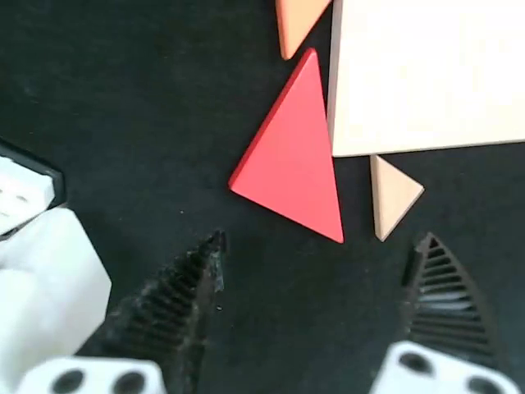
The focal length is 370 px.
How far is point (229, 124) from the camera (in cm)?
16.2
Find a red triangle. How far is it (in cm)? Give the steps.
Position in the image: (295, 160)
Opposite edges: (241, 157), (331, 144)
Span in pixels = sqrt((331 - 241)^2 + (157 - 144)^2) = 91 px
Actual span: about 4.2 cm
Depth = focal length * actual span / span in pixels = 370 * 4.2 / 91 = 17.1 cm
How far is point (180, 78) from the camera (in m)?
0.15
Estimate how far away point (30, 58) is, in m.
0.13
